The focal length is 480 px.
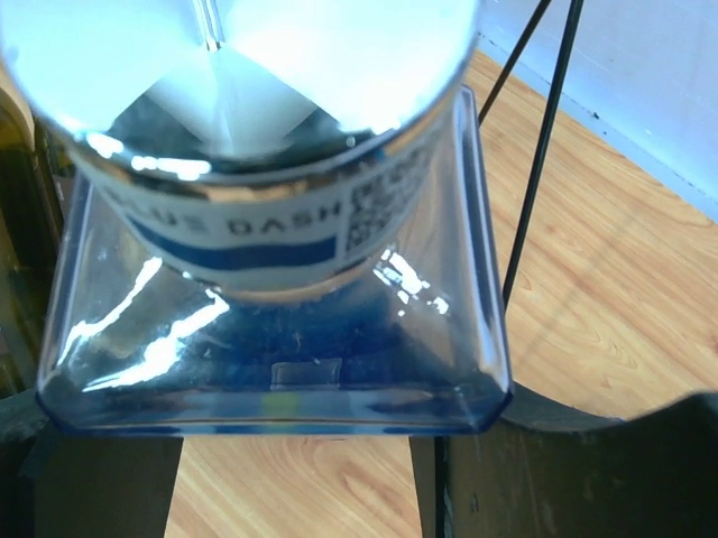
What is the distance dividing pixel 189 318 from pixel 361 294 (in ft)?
0.090

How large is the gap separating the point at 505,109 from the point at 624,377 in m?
0.234

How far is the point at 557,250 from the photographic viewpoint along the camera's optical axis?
39.4cm

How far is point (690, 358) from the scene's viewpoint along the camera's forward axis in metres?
0.381

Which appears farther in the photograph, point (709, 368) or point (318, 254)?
point (709, 368)

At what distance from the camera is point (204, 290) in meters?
0.074

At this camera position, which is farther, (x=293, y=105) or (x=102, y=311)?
(x=102, y=311)

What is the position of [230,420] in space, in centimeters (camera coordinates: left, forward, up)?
(1.9, 6.9, -2.2)

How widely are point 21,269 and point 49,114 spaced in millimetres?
229

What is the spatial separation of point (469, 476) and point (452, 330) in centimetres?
2.5

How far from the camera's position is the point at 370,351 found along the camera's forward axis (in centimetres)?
7.4

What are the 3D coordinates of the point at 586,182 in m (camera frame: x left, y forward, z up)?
(-0.186, 0.413, 0.072)

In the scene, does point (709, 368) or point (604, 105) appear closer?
point (709, 368)

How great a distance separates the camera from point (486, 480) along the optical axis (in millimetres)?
72

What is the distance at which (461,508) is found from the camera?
0.277ft

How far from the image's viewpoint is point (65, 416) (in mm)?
69

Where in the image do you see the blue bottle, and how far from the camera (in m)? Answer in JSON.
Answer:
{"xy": [273, 335], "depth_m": 0.073}

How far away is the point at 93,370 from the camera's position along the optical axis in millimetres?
70
